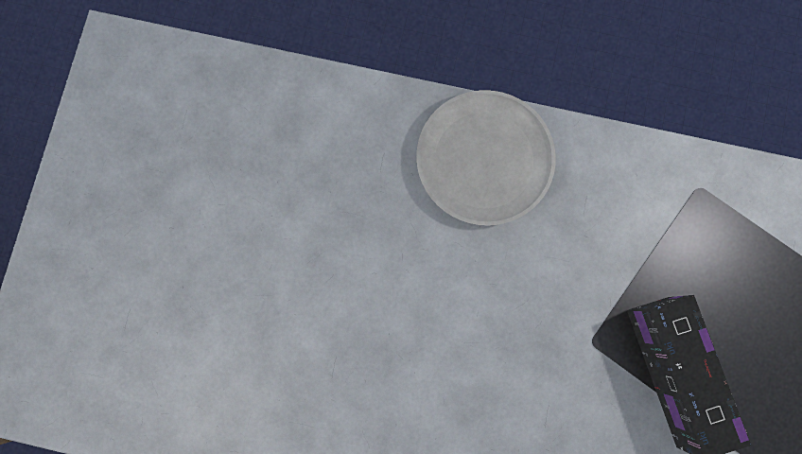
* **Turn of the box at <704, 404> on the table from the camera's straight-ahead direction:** 14°
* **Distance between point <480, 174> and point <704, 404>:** 36 cm
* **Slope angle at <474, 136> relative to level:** 0°
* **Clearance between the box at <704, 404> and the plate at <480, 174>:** 17 cm
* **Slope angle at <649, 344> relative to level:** 90°
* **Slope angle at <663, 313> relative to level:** 0°
